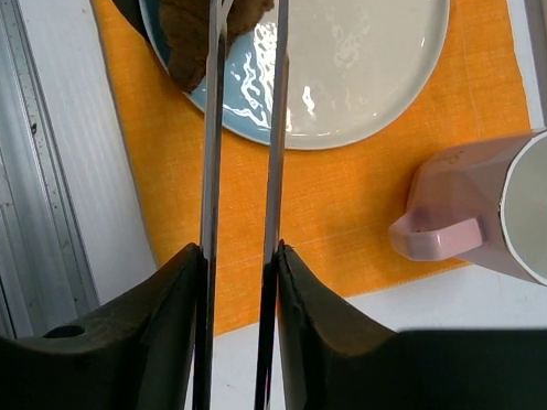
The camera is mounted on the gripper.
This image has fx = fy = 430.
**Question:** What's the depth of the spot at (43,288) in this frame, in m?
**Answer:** About 0.264 m from the camera.

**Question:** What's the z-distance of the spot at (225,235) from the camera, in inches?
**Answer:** Looks like 11.1 in.

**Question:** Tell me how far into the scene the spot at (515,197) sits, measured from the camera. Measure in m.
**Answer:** It's 0.265 m away.

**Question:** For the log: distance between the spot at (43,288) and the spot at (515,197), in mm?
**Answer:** The distance is about 297 mm.

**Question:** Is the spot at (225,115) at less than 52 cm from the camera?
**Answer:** Yes.

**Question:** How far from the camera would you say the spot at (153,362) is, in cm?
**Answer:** Roughly 7.7 cm.

